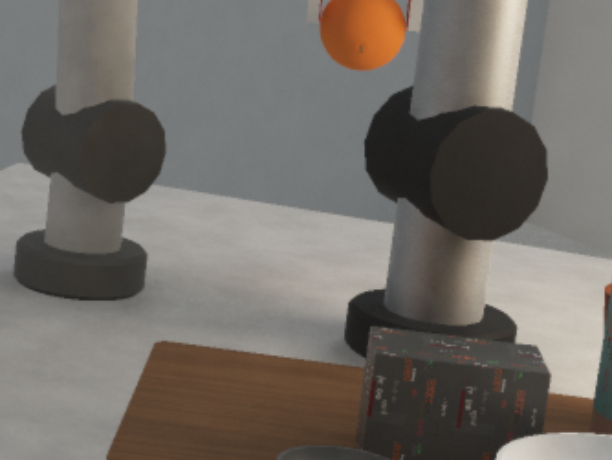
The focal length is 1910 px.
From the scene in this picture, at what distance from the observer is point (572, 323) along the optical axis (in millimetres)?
1698

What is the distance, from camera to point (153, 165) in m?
1.58

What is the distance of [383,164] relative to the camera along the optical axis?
59.44 inches

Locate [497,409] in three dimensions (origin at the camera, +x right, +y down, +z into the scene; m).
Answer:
(0.123, 0.115, 1.238)

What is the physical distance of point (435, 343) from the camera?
126.9cm

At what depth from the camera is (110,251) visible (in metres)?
1.59

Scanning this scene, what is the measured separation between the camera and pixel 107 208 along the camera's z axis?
1576 mm

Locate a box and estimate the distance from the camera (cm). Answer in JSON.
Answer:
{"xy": [449, 402], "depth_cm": 123.7}

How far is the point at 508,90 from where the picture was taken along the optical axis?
1475 mm

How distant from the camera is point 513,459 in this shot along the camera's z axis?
3.899 feet
